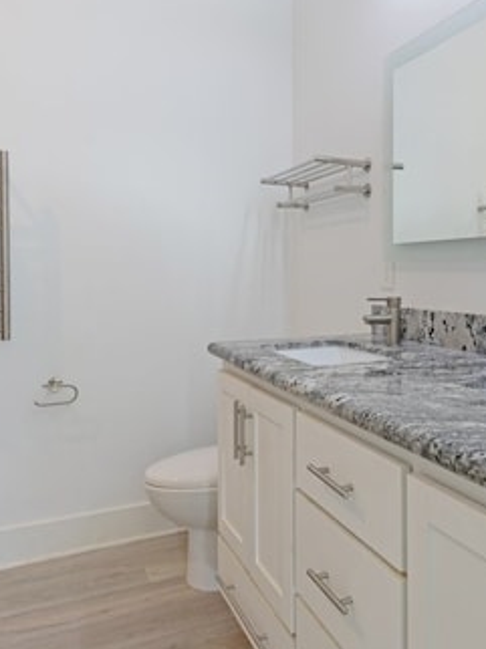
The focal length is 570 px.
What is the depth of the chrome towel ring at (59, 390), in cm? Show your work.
Endpoints: (37, 395), (79, 395)
True size: about 16.3 cm
Size in the image = 79 - 37 = 42 px
Distance from the camera = focal length * true size / size in the image = 570 * 16.3 / 42 = 221.2 cm
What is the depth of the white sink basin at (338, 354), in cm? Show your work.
Endpoints: (275, 351), (387, 359)
True size: about 34.4 cm
Size in the image = sqrt((387 - 275)^2 + (359 - 351)^2) = 112 px
Distance from the camera = focal length * true size / size in the image = 570 * 34.4 / 112 = 175.1 cm
